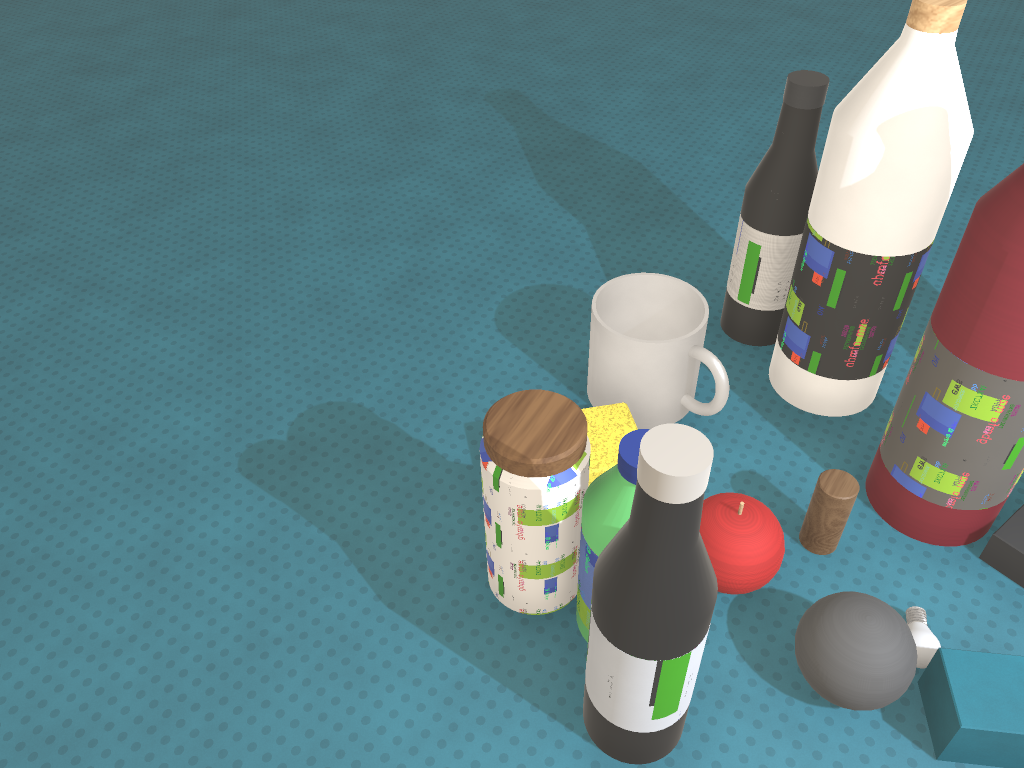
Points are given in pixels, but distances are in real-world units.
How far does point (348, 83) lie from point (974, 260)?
0.942 metres

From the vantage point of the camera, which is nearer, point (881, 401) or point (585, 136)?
point (881, 401)

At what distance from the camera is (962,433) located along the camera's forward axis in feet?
1.713

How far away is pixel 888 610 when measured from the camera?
0.480m

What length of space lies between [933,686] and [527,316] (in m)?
0.448

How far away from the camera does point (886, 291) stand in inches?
23.61

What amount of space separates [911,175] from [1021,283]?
12.0cm

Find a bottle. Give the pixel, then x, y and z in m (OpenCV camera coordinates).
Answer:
(874, 217), at (0.243, -0.111, 0.563)

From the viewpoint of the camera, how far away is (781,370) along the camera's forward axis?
2.268 feet

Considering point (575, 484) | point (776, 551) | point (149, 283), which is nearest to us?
point (575, 484)

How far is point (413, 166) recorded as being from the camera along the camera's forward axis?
39.71 inches

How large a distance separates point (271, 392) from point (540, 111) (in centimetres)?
59.2

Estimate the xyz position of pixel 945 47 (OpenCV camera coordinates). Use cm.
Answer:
(26.4, -20.5, 51.2)

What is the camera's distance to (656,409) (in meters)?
0.663

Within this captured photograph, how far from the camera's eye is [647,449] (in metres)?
0.347

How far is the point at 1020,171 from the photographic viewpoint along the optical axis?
0.454m

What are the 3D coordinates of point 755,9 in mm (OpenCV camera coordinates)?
(400, -615, 1380)

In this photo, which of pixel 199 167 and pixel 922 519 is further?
pixel 199 167
